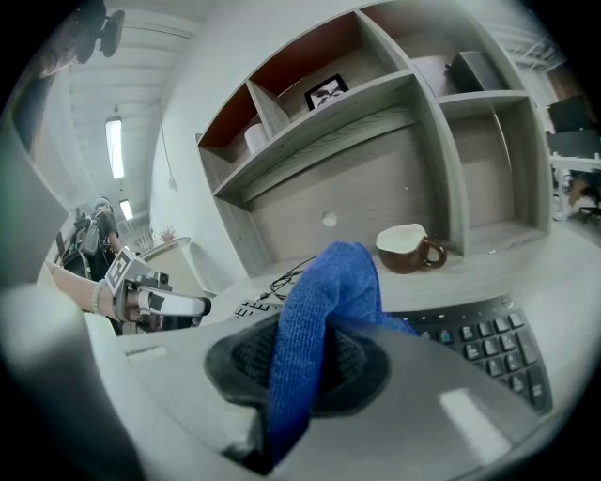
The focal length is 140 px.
Taking 30 cm as the threshold, is the spot at pixel (327, 226) beyond it from the camera? Return a boolean.
Answer:
True
The cloth @ (323, 305): less than 4 cm from camera? Return a boolean.
Answer:
False
How far back from the lens is the spot at pixel (237, 232)? Answer in cm.
Answer:
50.3 cm.
Looking at this photo, what's the depth of the spot at pixel (217, 257)? Answer in cm.
Answer:
102.1 cm.
Say the depth of the spot at pixel (361, 113). Answer in cm.
Answer:
23.8 cm.
